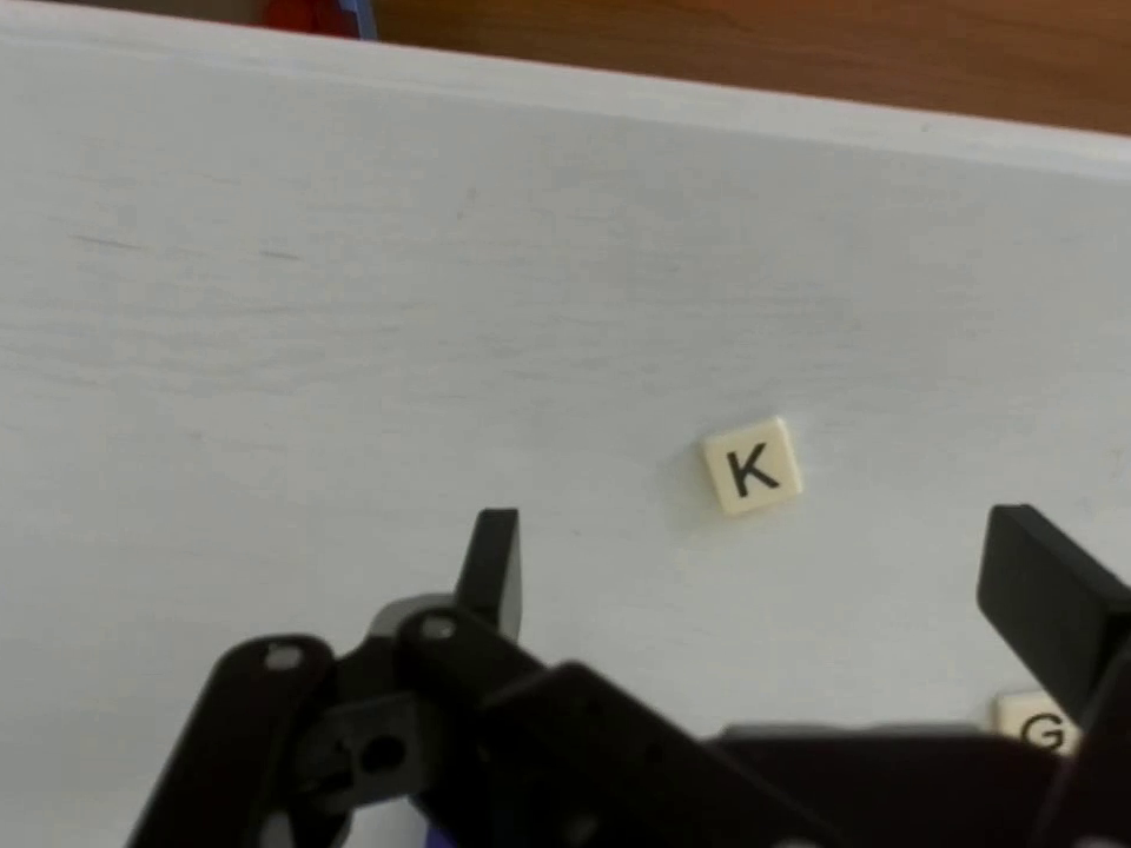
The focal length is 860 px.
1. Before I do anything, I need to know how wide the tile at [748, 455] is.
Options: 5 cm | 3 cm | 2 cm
2 cm
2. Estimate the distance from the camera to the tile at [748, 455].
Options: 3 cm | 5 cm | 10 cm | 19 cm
19 cm
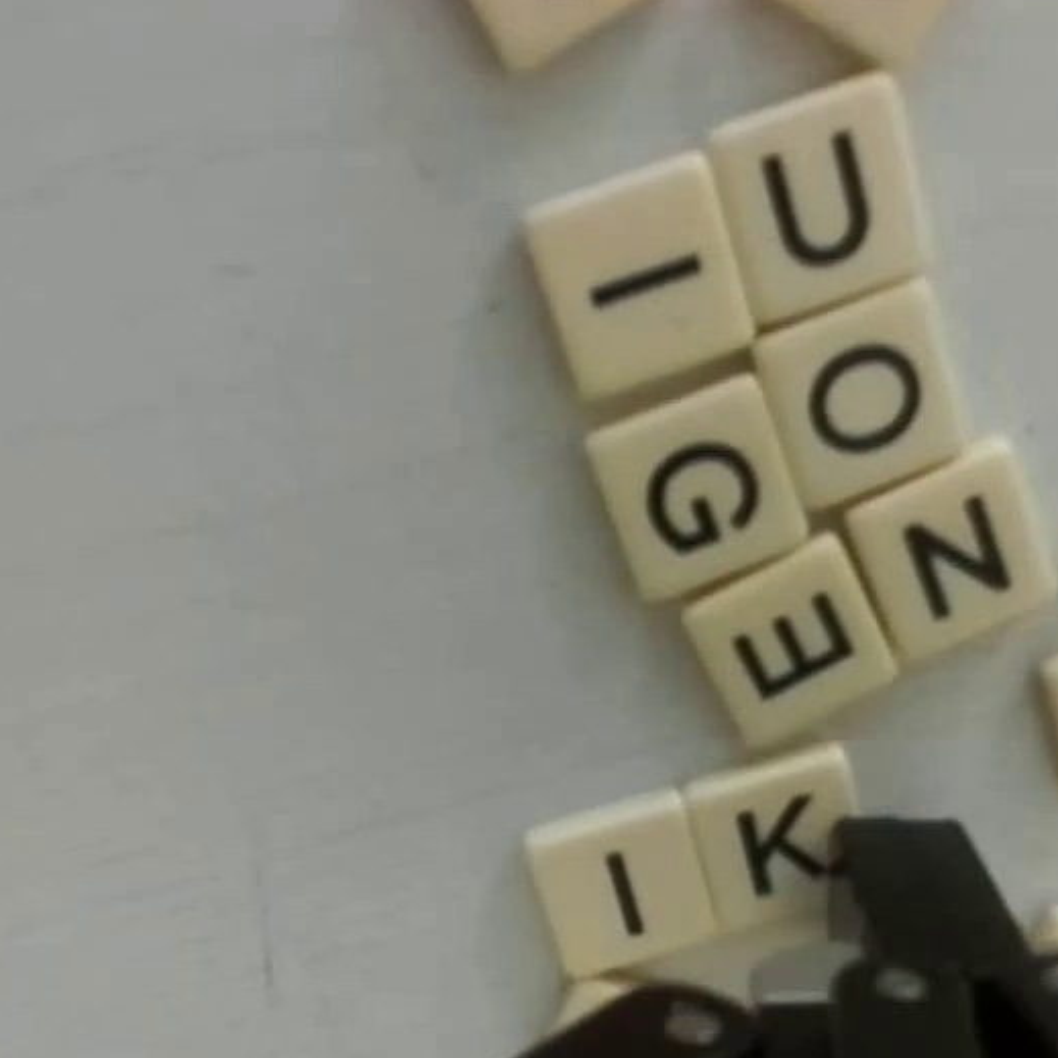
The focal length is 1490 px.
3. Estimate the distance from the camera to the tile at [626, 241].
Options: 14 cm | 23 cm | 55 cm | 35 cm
14 cm
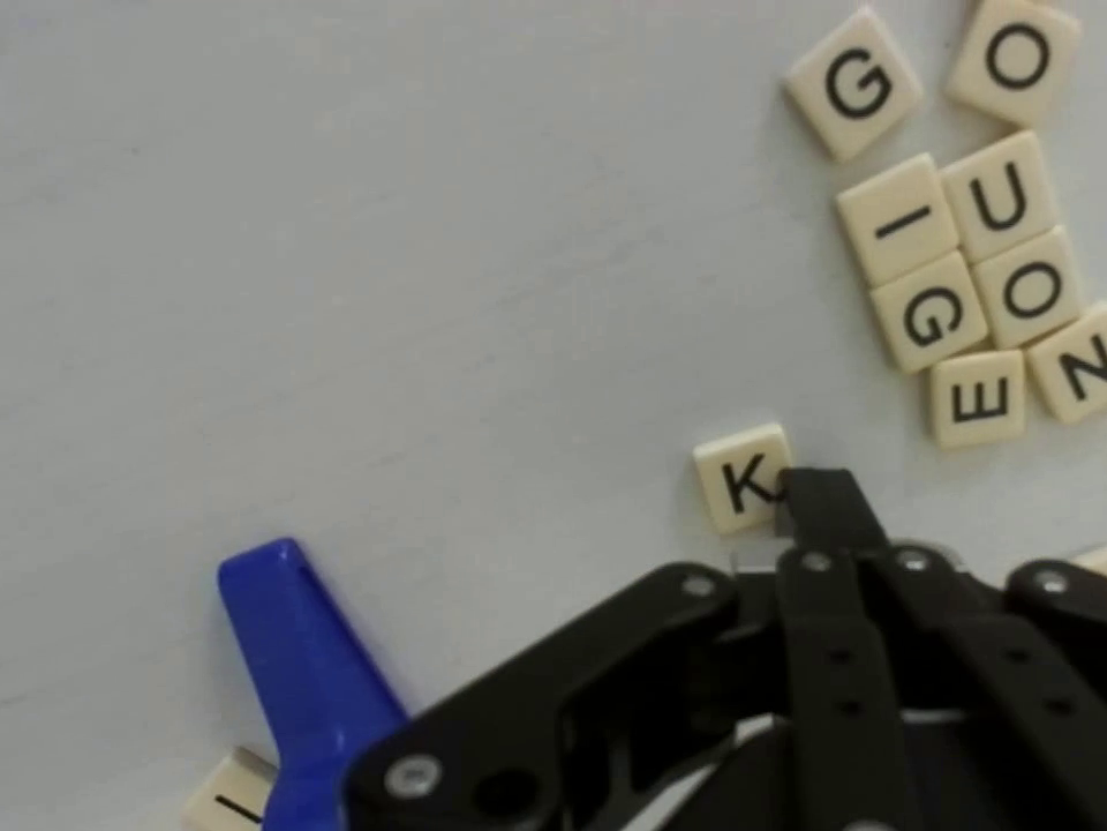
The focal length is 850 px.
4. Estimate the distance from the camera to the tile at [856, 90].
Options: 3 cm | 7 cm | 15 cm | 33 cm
15 cm
